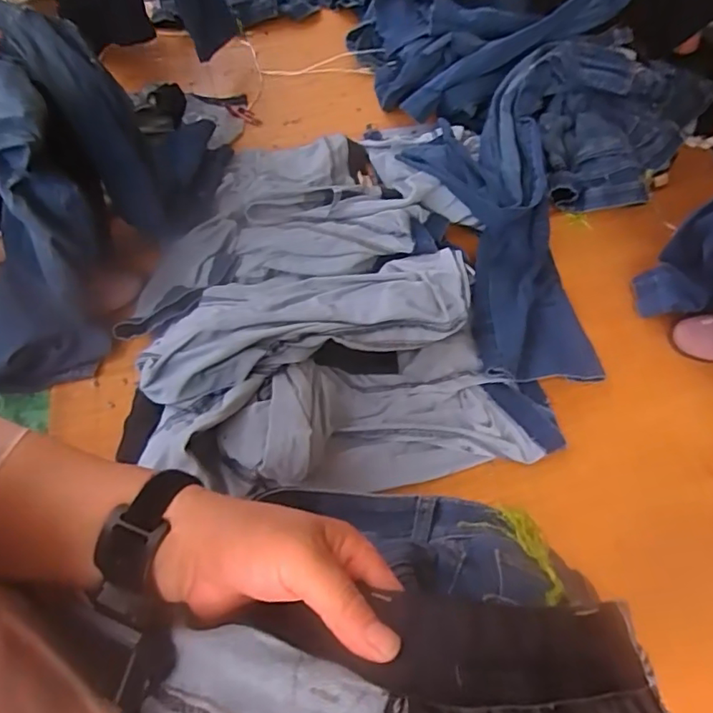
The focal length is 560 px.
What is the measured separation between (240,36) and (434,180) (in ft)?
2.776

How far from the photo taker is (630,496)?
2.917 feet

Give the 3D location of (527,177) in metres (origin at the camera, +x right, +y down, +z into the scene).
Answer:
(0.338, -0.356, 1.087)

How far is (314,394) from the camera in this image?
869 millimetres

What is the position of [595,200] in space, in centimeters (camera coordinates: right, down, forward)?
(49.9, -32.8, 115.4)

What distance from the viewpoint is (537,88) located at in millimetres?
1136

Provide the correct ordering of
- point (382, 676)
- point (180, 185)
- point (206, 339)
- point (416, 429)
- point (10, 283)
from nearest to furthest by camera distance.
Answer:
point (382, 676)
point (206, 339)
point (416, 429)
point (10, 283)
point (180, 185)

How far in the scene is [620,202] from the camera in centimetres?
114.7

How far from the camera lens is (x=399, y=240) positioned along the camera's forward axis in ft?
3.173

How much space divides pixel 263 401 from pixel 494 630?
0.562m

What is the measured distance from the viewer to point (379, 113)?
53.64 inches

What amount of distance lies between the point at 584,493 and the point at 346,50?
4.180 feet

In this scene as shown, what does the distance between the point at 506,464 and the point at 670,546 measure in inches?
9.72

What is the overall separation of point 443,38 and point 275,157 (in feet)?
1.587

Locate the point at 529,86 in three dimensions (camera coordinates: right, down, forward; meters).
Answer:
(0.358, -0.562, 1.120)

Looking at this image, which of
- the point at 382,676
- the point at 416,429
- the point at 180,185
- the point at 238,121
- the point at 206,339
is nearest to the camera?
the point at 382,676

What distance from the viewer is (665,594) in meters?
0.809

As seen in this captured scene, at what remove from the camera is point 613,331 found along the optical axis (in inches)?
41.03

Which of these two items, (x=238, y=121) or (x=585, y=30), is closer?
(x=585, y=30)

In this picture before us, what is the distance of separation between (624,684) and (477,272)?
79.5cm

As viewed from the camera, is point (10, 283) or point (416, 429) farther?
point (10, 283)

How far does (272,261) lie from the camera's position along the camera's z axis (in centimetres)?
96.3

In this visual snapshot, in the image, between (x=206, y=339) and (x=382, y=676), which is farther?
(x=206, y=339)
